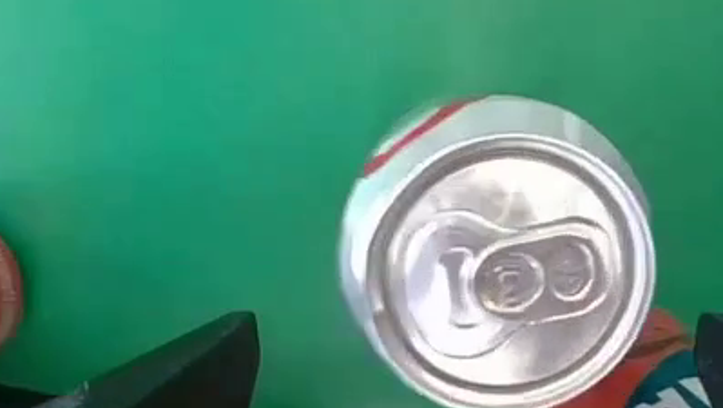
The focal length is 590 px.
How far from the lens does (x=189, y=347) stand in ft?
0.295

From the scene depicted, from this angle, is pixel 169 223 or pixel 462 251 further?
pixel 169 223

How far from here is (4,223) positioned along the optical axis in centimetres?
24.0

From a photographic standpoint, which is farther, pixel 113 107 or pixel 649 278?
pixel 113 107

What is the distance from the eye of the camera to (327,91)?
224 millimetres

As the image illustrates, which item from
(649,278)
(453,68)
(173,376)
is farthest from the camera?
(453,68)

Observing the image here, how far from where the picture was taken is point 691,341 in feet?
0.582

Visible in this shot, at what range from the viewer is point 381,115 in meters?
0.225

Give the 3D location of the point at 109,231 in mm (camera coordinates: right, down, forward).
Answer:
(-97, 11, 239)

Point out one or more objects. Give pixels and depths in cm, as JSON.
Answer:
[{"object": "silver-topped can", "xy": [499, 276], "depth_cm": 10.5}]

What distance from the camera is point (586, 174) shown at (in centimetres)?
10.3

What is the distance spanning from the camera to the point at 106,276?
0.796ft

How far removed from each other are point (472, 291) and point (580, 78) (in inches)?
5.62

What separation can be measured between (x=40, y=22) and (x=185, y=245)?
9.4 centimetres

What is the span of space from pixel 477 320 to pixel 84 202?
0.600 ft

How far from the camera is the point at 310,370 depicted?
246 millimetres

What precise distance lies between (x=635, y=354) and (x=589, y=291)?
86 millimetres

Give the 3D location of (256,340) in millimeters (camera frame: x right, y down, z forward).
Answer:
(-19, 25, 109)
